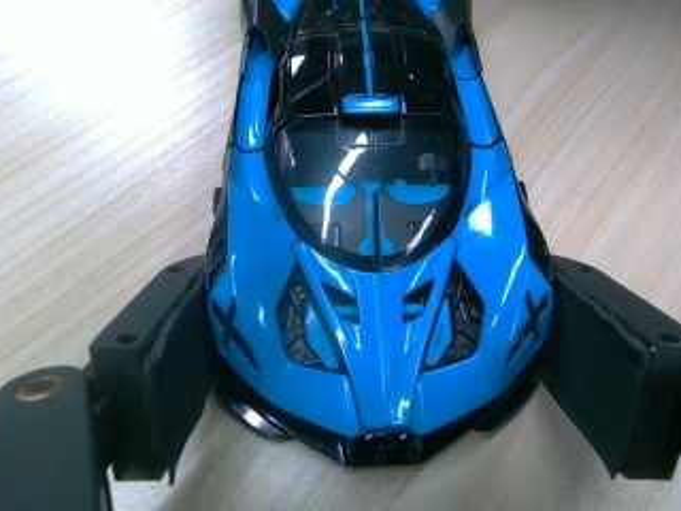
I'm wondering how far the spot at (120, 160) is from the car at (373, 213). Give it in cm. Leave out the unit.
8.8
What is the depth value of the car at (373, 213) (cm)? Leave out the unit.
8.4
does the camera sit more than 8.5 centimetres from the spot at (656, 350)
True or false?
false
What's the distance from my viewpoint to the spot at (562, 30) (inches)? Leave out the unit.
6.6
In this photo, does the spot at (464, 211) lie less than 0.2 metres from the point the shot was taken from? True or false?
true
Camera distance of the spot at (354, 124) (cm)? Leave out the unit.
8.7
